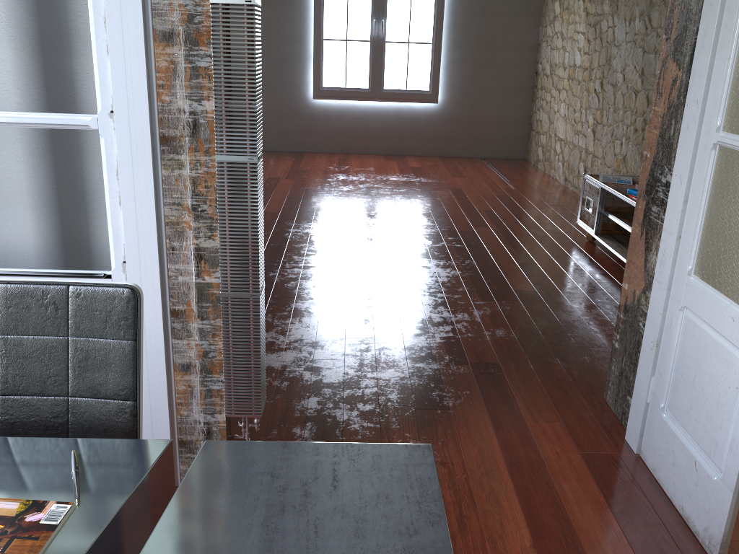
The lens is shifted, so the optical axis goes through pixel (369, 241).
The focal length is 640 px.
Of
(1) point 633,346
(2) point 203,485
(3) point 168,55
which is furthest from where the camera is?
(1) point 633,346

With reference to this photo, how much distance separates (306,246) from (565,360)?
83.0 inches

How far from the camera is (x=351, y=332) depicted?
321cm

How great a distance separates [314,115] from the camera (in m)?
8.20

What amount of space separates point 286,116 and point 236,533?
7524 millimetres

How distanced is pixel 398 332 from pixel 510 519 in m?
1.35

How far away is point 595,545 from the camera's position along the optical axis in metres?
1.89

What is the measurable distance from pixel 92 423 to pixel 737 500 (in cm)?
170

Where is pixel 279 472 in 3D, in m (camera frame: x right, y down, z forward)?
(-0.16, 0.41, 1.14)

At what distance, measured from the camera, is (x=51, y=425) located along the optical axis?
129 centimetres

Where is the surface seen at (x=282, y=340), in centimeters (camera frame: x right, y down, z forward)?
(-42, 48, 310)

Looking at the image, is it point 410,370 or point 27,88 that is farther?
point 410,370

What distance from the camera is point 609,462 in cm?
228

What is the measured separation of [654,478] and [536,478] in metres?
0.41

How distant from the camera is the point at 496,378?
282 centimetres

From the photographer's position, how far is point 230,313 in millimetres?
1846

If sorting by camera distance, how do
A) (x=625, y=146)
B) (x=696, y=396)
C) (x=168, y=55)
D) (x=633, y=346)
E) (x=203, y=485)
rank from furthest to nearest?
(x=625, y=146) → (x=633, y=346) → (x=696, y=396) → (x=168, y=55) → (x=203, y=485)

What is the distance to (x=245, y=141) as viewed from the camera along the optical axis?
1.70 metres

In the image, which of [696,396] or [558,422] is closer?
[696,396]

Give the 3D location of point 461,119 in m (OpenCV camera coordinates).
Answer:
(1.19, -1.57, 8.25)

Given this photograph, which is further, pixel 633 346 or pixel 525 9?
pixel 525 9

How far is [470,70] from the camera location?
8071mm

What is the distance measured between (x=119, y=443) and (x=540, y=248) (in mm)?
3894
